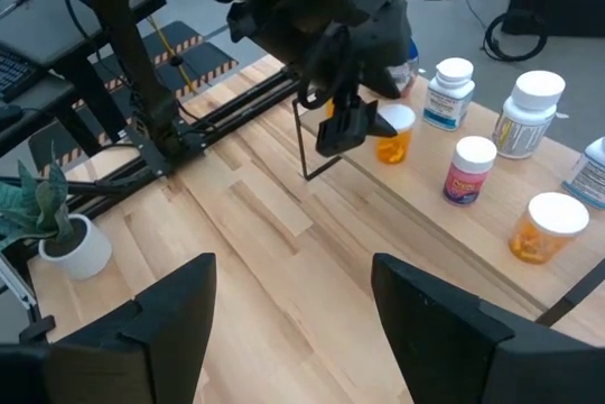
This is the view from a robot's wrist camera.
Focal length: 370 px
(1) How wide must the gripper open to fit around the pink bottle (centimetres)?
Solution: Roughly 3.5 centimetres.
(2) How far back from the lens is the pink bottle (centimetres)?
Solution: Roughly 36.9 centimetres.
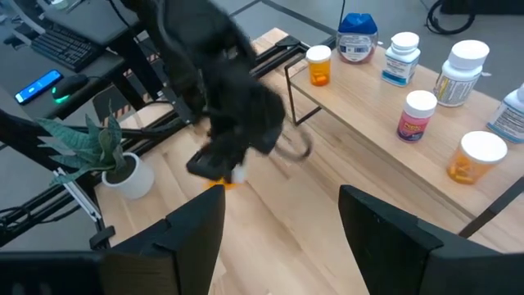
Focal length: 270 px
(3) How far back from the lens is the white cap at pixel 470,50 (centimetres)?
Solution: Roughly 36.4 centimetres.
